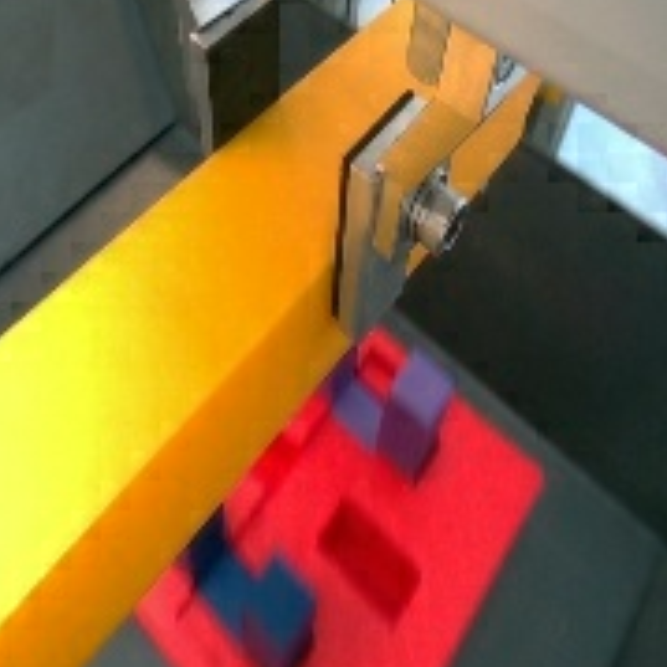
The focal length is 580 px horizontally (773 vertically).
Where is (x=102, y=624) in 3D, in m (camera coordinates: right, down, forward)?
(-0.048, 0.045, 0.114)

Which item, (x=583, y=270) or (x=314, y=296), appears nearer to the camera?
(x=314, y=296)

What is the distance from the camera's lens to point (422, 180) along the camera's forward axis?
11.5 cm

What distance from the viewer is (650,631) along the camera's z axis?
0.41m

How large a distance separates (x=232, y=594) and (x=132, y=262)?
0.27 m

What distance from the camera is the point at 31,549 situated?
0.09m

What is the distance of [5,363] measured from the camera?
10.8 centimetres

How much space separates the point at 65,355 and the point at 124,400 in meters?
0.01

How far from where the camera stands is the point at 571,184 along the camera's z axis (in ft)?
1.21

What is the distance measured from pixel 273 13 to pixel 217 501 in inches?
3.65

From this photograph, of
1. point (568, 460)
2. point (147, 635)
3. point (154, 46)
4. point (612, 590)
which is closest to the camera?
point (147, 635)

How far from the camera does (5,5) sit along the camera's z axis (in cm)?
49.7

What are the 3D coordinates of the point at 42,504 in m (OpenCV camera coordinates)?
(-0.051, 0.023, 0.096)

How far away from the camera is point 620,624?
41.9 cm

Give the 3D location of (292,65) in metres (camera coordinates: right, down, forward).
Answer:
(-0.036, -0.172, 0.502)

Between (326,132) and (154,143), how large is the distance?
496 mm

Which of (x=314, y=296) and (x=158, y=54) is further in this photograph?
(x=158, y=54)

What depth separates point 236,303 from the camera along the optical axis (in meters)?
0.13

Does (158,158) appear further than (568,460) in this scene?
Yes

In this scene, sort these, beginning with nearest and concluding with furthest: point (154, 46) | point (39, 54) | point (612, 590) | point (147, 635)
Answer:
point (147, 635) < point (612, 590) < point (39, 54) < point (154, 46)

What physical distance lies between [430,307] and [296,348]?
366 mm

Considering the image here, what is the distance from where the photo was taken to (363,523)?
0.39m

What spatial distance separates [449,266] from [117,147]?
0.34 m
